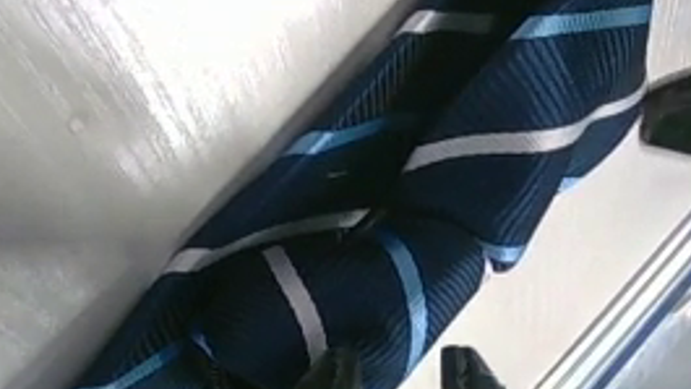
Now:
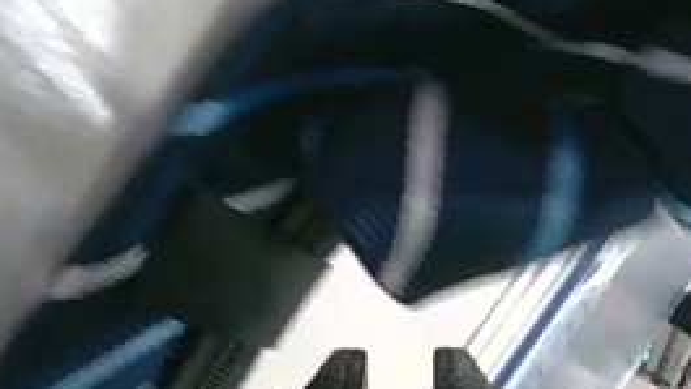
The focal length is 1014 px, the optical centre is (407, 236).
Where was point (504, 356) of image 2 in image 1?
[605, 359]
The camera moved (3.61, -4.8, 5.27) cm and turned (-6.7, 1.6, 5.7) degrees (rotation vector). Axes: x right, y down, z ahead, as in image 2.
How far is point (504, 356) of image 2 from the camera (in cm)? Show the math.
Match in image 1: (605, 359)
Lens distortion: small
Corrected for the turn = (605, 359) rotated by (6.7, -1.6, -5.7) degrees = (580, 221)
Parallax in y = 221 - 356 = -135 px
Pixels from centre = 221 - 236 = -15 px
Depth = (focal length · move down - pixels from centre · move ahead) / parallax = (1014 · (-4.8) - (-15) · 5.27) / (-135) = (-4867.2 - (-79.05)) / (-135) = -4788.15 / (-135) = 35.5 cm
